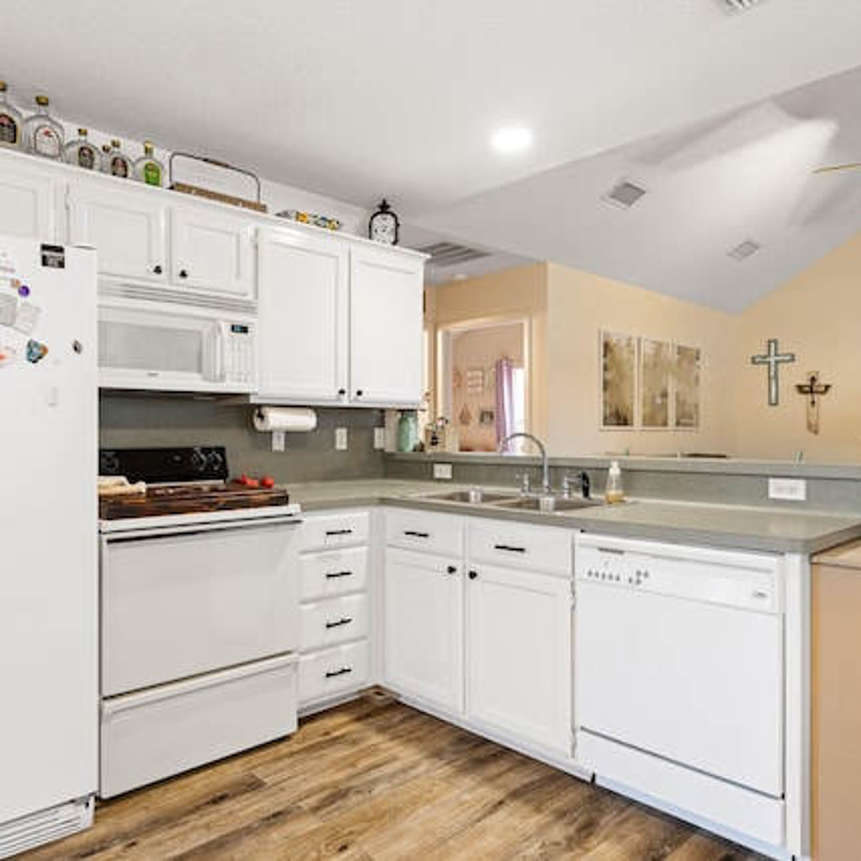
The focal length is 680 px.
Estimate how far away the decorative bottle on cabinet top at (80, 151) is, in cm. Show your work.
Edges: (85, 128), (85, 169)
Actual size ≈ 16.3 cm
Size in pixels = 169 − 128 = 41 px
Depth = focal length × actual size / size in pixels = 680 × 16.3 / 41 = 270.3 cm
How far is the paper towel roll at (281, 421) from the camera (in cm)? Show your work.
Edges: (252, 419), (317, 419)
Actual size ≈ 30.6 cm
Size in pixels = 317 − 252 = 65 px
Depth = focal length × actual size / size in pixels = 680 × 30.6 / 65 = 320.1 cm
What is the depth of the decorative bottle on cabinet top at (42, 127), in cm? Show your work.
Edges: (44, 95), (44, 157)
Actual size ≈ 23.1 cm
Size in pixels = 157 − 95 = 62 px
Depth = focal length × actual size / size in pixels = 680 × 23.1 / 62 = 253.4 cm
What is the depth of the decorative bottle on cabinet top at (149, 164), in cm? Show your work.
Edges: (149, 141), (149, 185)
Actual size ≈ 18.1 cm
Size in pixels = 185 − 141 = 44 px
Depth = focal length × actual size / size in pixels = 680 × 18.1 / 44 = 279.7 cm
